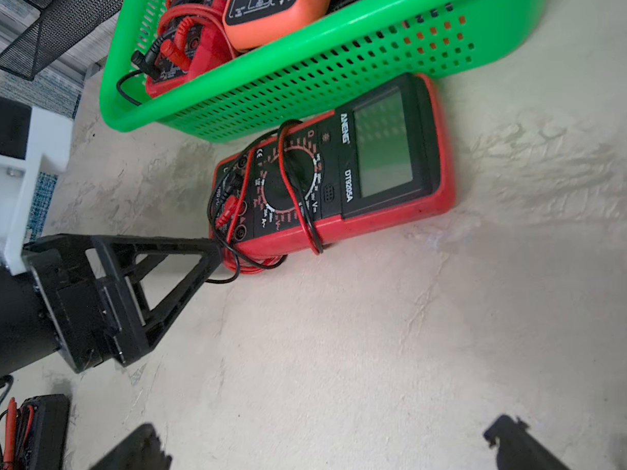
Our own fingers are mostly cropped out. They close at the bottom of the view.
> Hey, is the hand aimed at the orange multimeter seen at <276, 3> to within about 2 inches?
No
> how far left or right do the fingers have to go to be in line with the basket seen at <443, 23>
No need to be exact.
2 inches right
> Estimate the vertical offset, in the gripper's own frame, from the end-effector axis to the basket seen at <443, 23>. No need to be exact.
4 inches up
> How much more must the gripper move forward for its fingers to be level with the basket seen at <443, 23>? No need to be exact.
Roughly 6 inches
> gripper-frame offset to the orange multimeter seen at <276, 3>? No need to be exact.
1 inch left, 5 inches up, 8 inches forward
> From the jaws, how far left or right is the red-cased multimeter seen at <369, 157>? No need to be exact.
1 inch right
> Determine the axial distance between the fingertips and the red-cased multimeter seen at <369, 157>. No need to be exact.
Roughly 6 inches
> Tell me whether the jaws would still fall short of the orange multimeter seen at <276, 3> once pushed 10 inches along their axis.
No
